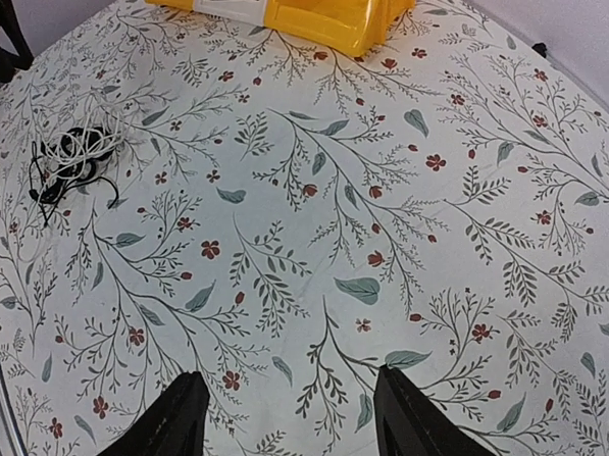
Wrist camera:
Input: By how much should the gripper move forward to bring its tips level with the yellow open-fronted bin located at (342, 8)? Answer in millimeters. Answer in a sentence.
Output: Moving straight along its axis, the tool tip reaches the level of the yellow open-fronted bin located at (342, 8) after 386 mm.
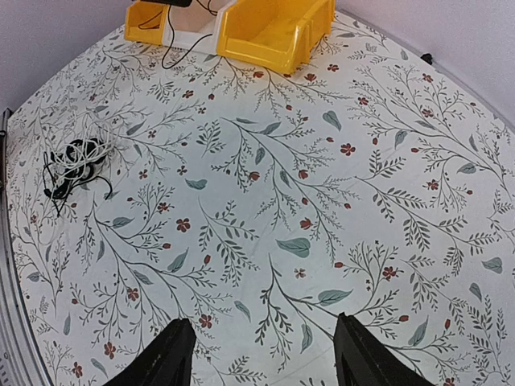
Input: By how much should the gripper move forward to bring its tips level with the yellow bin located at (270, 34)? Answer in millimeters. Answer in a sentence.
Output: Moving straight along its axis, the tool tip reaches the level of the yellow bin located at (270, 34) after 415 mm.
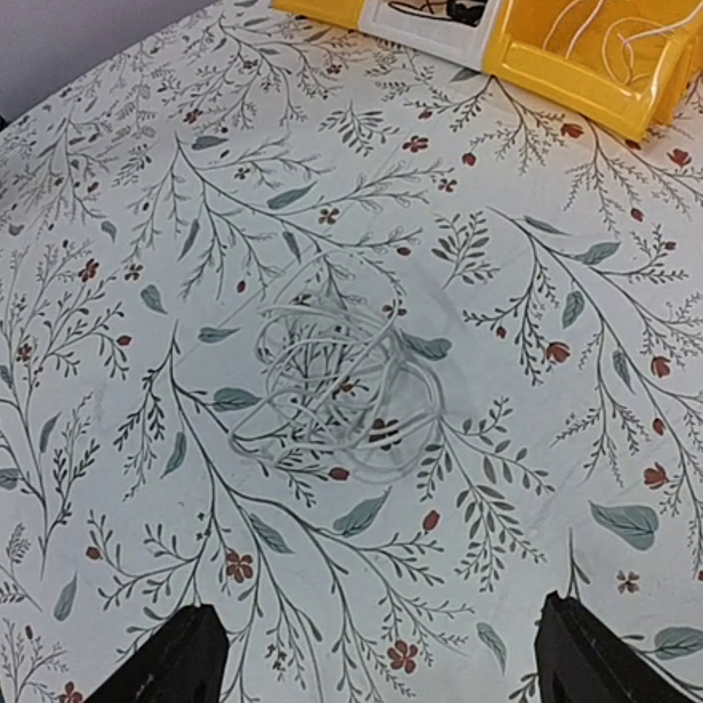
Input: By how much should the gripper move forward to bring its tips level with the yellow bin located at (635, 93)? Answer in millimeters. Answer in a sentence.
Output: Moving straight along its axis, the tool tip reaches the level of the yellow bin located at (635, 93) after 243 mm.
